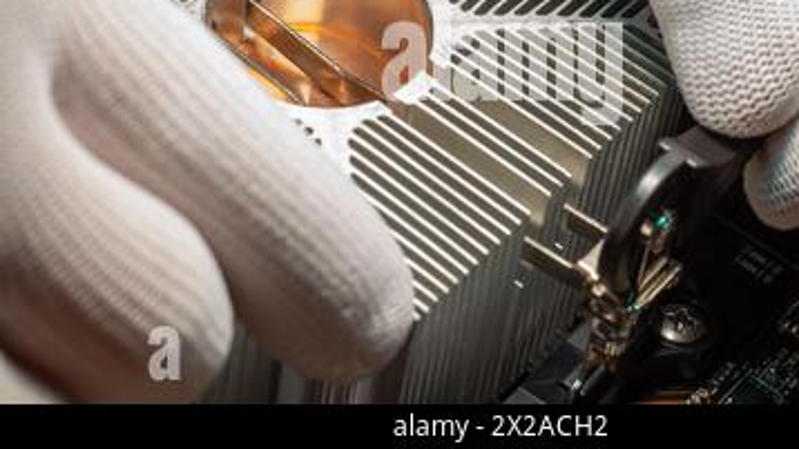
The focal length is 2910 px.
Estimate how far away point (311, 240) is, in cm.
33.3
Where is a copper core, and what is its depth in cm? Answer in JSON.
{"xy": [320, 23], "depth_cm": 41.3}
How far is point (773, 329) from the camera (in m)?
0.40
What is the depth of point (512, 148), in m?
0.38
